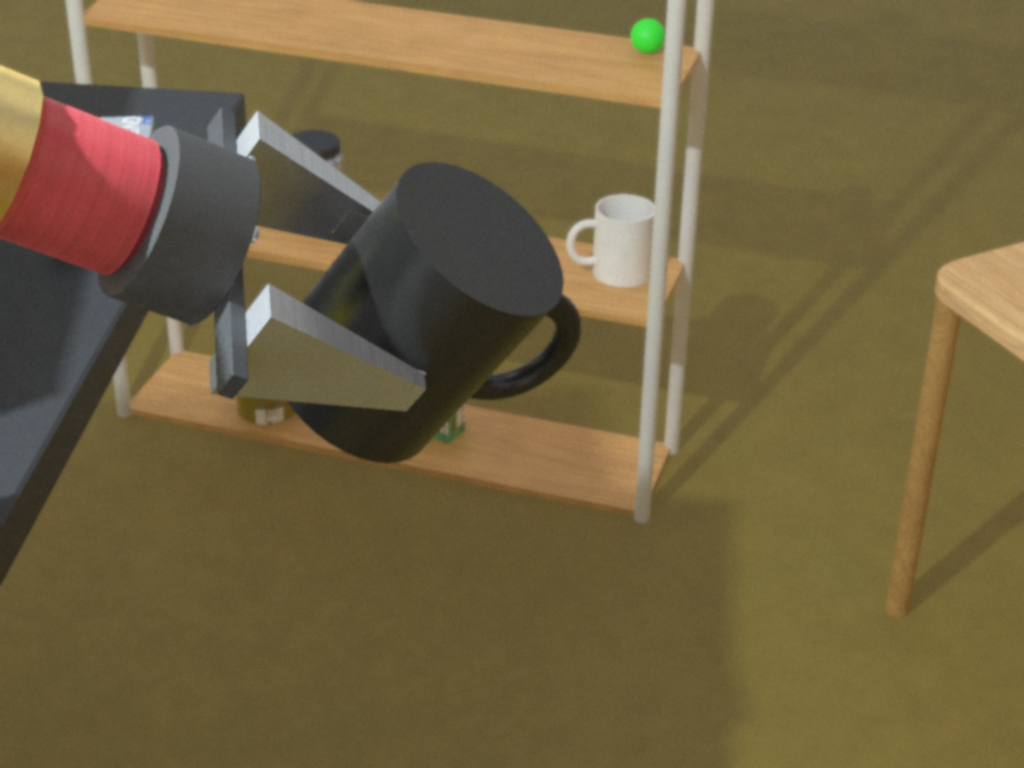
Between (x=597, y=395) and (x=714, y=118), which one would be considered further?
(x=714, y=118)

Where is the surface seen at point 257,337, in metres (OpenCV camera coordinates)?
(-0.078, -0.014, 0.553)

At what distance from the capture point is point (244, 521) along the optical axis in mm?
2275

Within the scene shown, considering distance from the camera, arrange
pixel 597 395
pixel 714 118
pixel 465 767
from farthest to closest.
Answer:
pixel 714 118 > pixel 597 395 > pixel 465 767

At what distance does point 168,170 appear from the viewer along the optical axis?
1.831 feet

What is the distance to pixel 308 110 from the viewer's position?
3.316 meters

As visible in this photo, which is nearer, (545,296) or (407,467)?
(545,296)

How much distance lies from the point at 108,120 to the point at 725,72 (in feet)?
8.152

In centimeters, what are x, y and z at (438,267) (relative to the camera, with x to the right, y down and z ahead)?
(-2.3, -3.7, 57.6)

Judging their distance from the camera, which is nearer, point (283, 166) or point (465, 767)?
point (283, 166)

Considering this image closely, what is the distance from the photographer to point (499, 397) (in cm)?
66.9

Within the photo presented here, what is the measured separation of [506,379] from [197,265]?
150 millimetres

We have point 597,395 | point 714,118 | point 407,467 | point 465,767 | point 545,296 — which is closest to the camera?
point 545,296

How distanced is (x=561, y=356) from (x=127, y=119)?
57.1 centimetres

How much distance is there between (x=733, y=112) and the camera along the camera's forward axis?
3.337m

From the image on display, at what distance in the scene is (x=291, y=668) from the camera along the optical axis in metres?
2.047

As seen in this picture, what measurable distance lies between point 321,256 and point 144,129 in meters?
1.125

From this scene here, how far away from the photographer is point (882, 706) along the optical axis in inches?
79.13

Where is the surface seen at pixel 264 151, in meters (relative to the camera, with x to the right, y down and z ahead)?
(-0.083, -0.078, 0.606)

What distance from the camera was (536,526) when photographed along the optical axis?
2.276 metres

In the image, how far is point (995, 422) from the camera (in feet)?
8.165

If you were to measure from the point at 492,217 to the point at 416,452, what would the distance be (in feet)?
0.294

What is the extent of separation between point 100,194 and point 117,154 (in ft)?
0.047
